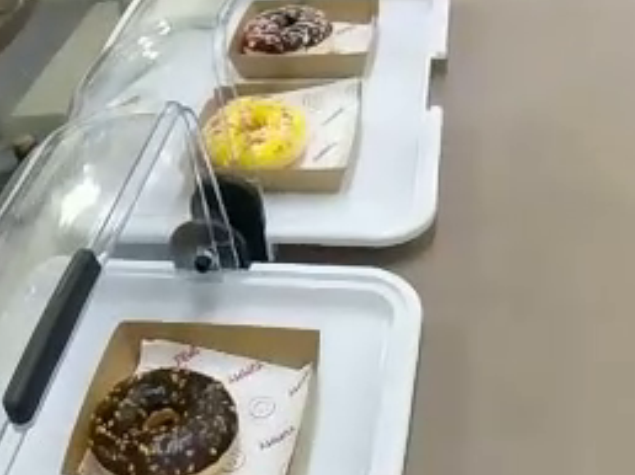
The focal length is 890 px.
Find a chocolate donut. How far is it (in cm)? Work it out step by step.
Pixel: (163, 431)
Edge pixels: (91, 421), (234, 433)
Size in the image = sqrt((234 - 91)^2 + (433 - 421)^2) = 144 px
Actual size ≈ 8.9 cm
Distance from the camera = focal length * actual size / size in the image = 890 * 8.9 / 144 = 55.0 cm
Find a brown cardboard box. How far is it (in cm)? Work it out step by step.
Pixel: (276, 345)
Edge pixels: (85, 401), (311, 423)
Size in the image = sqrt((311 - 85)^2 + (423 - 401)^2) = 227 px
Actual size ≈ 14.6 cm
Distance from the camera = focal length * actual size / size in the image = 890 * 14.6 / 227 = 57.2 cm
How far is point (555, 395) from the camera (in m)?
0.56
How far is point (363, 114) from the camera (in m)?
0.79
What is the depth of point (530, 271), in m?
0.64
